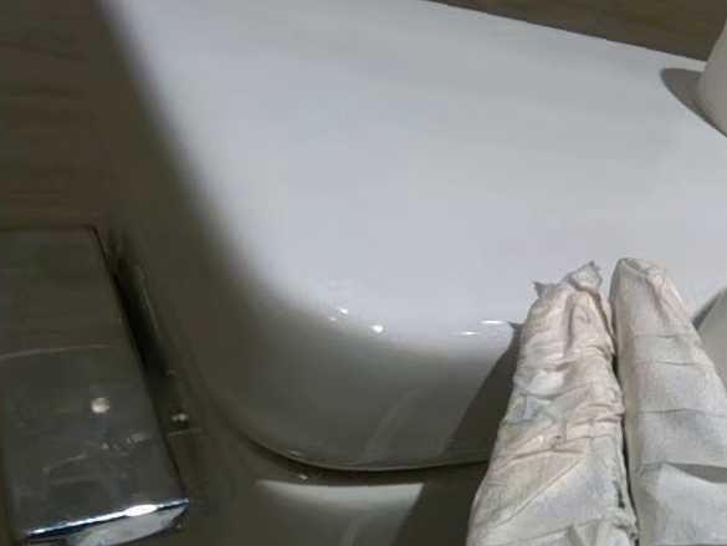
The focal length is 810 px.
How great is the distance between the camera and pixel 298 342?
11.4cm

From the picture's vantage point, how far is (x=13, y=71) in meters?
0.333

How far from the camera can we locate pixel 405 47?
0.221m

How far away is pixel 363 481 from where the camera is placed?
124 millimetres

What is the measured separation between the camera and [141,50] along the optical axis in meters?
0.181
